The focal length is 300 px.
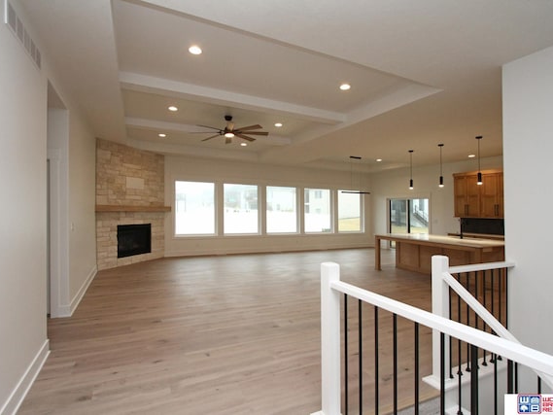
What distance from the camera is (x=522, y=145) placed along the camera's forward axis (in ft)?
9.58

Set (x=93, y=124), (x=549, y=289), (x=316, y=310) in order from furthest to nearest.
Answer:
1. (x=93, y=124)
2. (x=316, y=310)
3. (x=549, y=289)

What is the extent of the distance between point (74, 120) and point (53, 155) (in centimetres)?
81

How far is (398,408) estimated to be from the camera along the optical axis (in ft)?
7.03

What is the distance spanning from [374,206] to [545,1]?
989 centimetres

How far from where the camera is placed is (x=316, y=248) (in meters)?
10.5

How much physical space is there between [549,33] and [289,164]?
25.2 ft

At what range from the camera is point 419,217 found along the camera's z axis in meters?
10.3

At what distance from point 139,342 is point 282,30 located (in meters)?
3.19

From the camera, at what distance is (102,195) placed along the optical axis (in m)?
6.36

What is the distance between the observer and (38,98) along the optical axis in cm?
253

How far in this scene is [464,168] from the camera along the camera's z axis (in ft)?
28.6

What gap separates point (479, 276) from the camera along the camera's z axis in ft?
19.1

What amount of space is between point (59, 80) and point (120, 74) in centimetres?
64

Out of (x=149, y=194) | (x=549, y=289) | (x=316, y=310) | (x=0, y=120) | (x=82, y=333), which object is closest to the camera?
(x=0, y=120)

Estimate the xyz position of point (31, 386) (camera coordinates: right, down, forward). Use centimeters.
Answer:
(-186, 136, 226)

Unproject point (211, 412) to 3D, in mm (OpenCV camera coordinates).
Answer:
(-434, 1364, 2001)

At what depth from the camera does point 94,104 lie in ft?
13.9

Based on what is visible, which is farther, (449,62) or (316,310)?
(316,310)

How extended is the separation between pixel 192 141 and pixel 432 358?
21.4 feet

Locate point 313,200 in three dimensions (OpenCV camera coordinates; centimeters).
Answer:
(132, -24, 1079)

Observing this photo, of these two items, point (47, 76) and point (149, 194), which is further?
point (149, 194)
